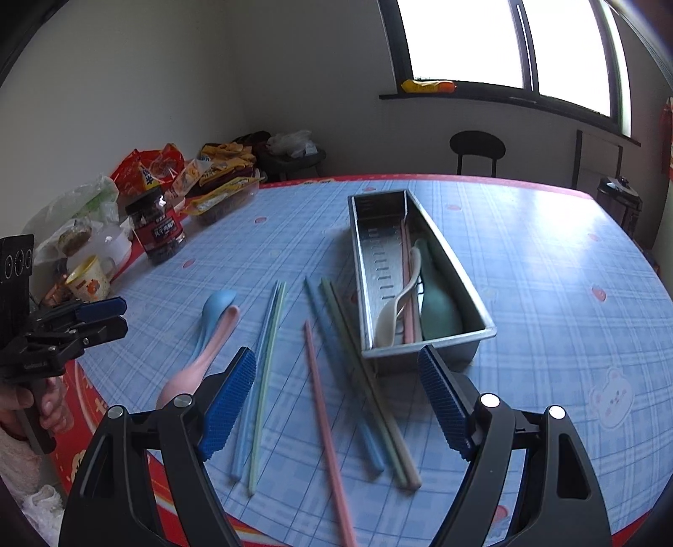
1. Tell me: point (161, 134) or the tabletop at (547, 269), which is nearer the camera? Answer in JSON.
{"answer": "tabletop at (547, 269)"}
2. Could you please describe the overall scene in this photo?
A table with a checked cloth stands in a room with pale walls and a window, and a metal tray, chopsticks and spoons are laid out on it. Bags, a jar and a mug are gathered along the left side. Black gripper jaws with blue pads show in the foreground, and another gripper is held by a hand at the left edge.
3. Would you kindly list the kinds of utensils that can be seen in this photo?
Spoons and chopsticks.
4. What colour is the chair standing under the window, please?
The chair is black.
